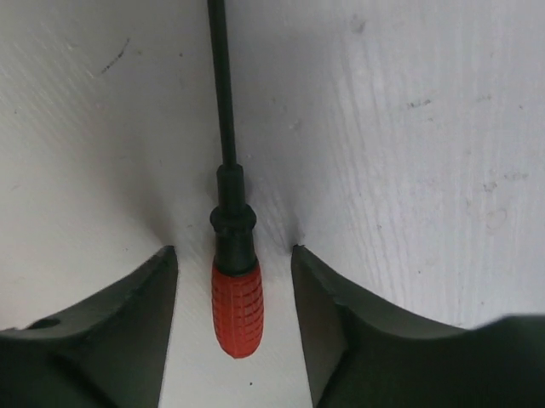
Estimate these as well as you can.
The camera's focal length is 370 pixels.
> Tell me the distance from the viewpoint to the spot at 535,282. Measure in inches.
7.0 inches
> In this picture, how far from the camera is the spot at 175,31? Measure in inches.
3.9 inches
> What's the distance from my viewpoint to the spot at 162,346? Measure in inches.
4.4 inches
